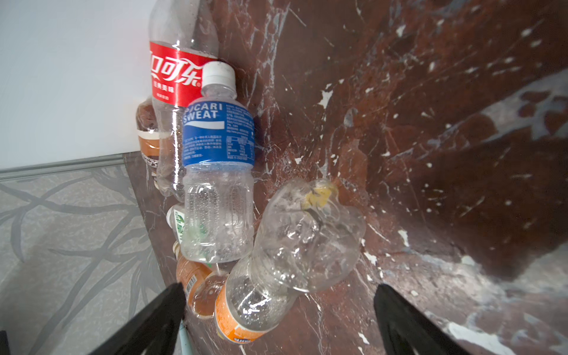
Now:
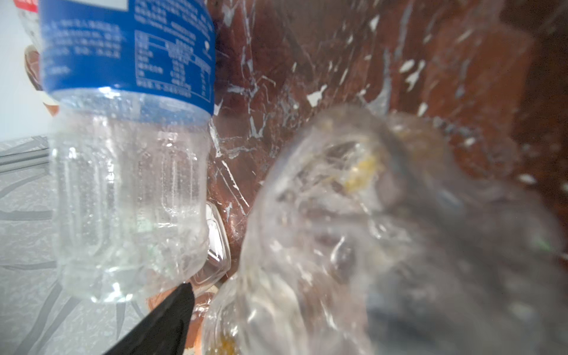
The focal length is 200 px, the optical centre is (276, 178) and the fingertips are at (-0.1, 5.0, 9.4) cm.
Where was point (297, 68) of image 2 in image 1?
[291, 145]
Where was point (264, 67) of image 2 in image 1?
[275, 140]
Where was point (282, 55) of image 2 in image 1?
[284, 137]
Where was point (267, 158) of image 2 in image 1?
[273, 186]
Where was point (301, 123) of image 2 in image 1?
[291, 170]
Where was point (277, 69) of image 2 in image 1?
[282, 143]
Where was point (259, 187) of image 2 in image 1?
[267, 202]
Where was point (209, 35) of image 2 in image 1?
[252, 128]
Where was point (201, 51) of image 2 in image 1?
[250, 137]
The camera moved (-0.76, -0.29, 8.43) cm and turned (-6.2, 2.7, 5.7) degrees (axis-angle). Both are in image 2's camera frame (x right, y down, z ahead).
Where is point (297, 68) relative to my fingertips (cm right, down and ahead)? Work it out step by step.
In image 1: (291, 145)
Lens distortion: small
Corrected for the turn = (291, 145) rotated by (6.2, -2.7, -5.7) degrees = (277, 121)
Shift in y = 121 − 68 = 53 px
Pixels from centre = 121 − 178 = -57 px
Depth = (focal length × move down − pixels from centre × move ahead) / shift = (200 × (-0.29) − (-57) × 8.43) / 53 = (-58 − (-480.51)) / 53 = 422.51 / 53 = 8.0 cm
Right of the camera ≈ 0.8 cm
Down from the camera ≈ -4.1 cm
Offset = (right, down, depth) − fingertips = (0.8, -4.1, 8.0) − (-0.1, 5.0, 9.4) = (0.9, -9.1, -1.4) cm
Is that point where the fingertips would close? no
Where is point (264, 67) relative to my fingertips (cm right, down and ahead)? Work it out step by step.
In image 1: (275, 140)
Lens distortion: small
Corrected for the turn = (275, 140) rotated by (6.2, -2.7, -5.7) degrees = (260, 118)
Shift in y = 118 − 67 = 51 px
Pixels from centre = 118 − 178 = -60 px
Depth = (focal length × move down − pixels from centre × move ahead) / shift = (200 × (-0.29) − (-60) × 8.43) / 51 = (-58 − (-505.8)) / 51 = 447.8 / 51 = 8.8 cm
Right of the camera ≈ -0.5 cm
Down from the camera ≈ -4.6 cm
Offset = (right, down, depth) − fingertips = (-0.5, -4.6, 8.8) − (-0.1, 5.0, 9.4) = (-0.4, -9.6, -0.6) cm
Is that point where the fingertips would close? no
